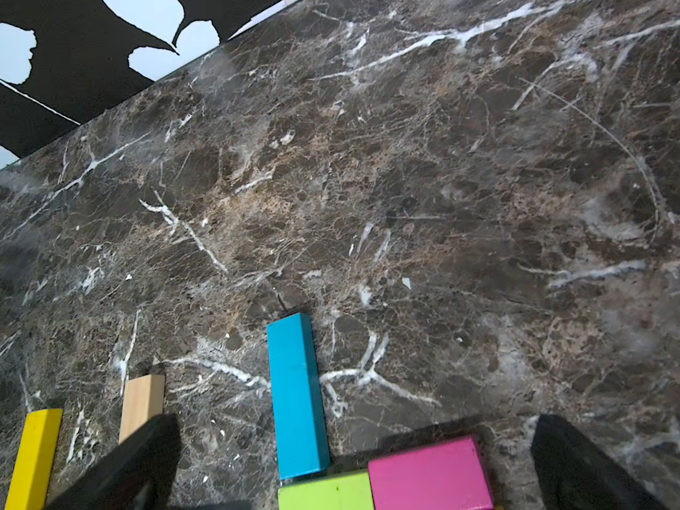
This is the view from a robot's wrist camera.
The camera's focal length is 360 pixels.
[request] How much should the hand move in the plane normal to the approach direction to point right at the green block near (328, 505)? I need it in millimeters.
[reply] left by 15 / down by 133
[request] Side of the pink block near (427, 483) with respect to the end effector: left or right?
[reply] right
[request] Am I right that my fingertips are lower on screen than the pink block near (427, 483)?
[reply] No.
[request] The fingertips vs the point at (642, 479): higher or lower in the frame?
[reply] Higher.
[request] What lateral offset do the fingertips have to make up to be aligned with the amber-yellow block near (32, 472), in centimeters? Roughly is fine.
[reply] left by 28
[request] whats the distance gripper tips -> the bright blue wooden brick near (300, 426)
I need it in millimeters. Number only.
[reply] 146
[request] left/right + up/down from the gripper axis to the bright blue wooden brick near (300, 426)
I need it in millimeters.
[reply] left by 34 / down by 114
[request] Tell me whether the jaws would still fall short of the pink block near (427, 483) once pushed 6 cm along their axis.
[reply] No.
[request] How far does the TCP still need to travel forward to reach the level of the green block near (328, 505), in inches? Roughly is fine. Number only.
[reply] 2
